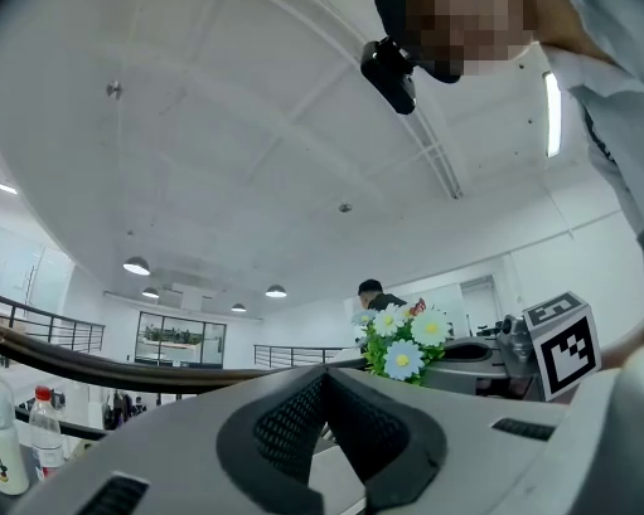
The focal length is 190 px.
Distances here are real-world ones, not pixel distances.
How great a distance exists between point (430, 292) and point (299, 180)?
4.105m

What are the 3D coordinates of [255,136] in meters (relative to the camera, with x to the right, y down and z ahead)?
(-0.907, -1.646, 2.298)

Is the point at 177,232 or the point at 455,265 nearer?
the point at 455,265

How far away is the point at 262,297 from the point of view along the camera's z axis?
649.6 cm

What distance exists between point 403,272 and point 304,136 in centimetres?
275.8

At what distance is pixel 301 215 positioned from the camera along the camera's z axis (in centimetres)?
383.1

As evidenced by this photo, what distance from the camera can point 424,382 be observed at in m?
0.155

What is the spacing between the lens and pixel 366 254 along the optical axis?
399.3cm

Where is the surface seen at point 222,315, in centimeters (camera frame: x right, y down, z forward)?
(-331.5, 188.6, 574.9)

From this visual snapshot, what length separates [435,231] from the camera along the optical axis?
309.4 cm

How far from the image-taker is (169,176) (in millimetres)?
2643

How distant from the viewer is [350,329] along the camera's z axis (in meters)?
4.006

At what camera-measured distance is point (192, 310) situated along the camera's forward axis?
489.2cm

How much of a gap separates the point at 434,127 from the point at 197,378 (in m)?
2.910

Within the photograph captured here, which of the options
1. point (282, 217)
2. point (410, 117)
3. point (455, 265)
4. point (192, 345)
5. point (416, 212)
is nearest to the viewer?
point (410, 117)

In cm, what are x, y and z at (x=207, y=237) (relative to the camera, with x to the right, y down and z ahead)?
(-272.8, -50.6, 417.5)

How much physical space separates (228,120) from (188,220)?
2537 mm

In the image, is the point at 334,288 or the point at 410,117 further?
the point at 334,288

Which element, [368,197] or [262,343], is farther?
[262,343]

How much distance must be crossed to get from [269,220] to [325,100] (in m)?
2.548

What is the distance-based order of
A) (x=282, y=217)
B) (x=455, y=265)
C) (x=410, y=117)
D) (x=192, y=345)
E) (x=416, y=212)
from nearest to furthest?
(x=410, y=117), (x=455, y=265), (x=416, y=212), (x=282, y=217), (x=192, y=345)

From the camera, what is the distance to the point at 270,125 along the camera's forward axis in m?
2.093

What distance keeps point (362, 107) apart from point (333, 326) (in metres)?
4.239
